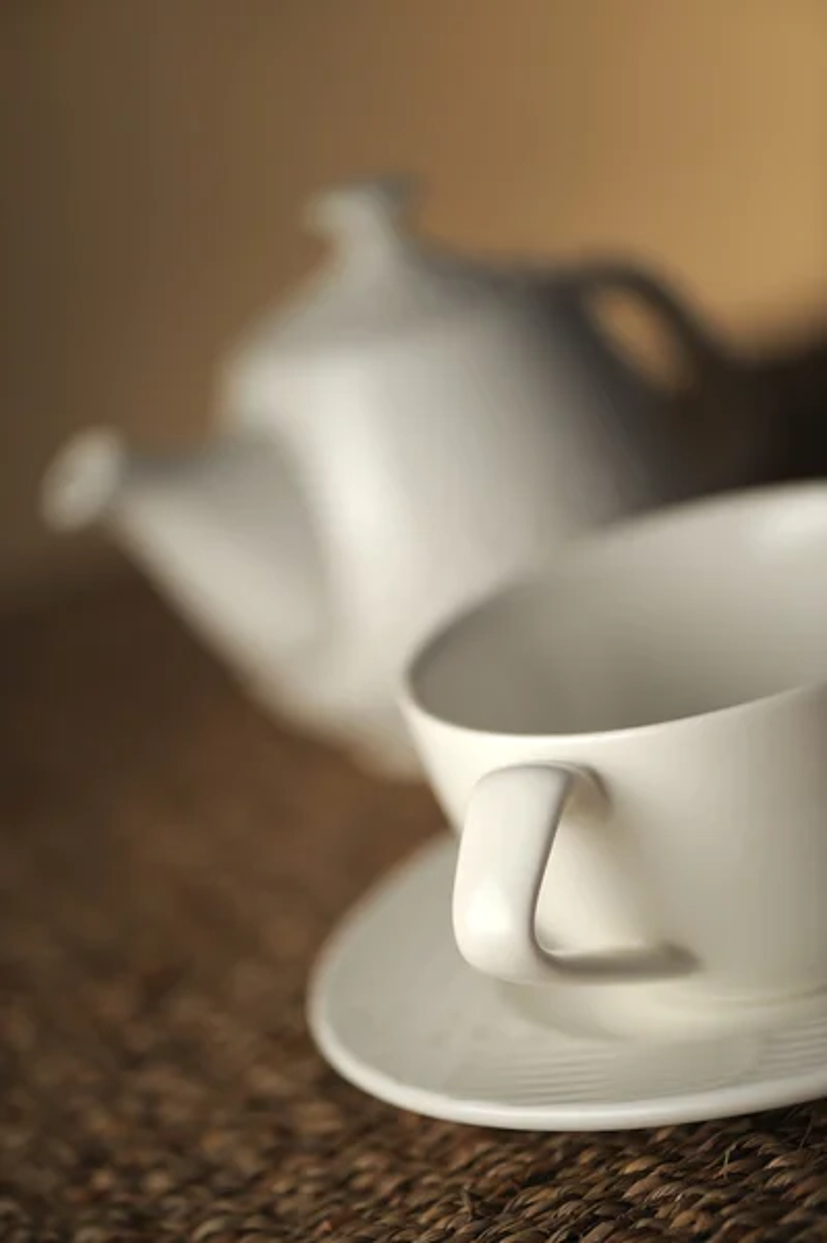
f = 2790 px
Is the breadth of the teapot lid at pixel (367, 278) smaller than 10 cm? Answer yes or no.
Yes

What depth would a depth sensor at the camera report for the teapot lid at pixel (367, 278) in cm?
79.2

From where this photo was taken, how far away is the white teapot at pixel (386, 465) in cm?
76.3

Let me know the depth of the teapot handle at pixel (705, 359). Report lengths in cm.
81.7

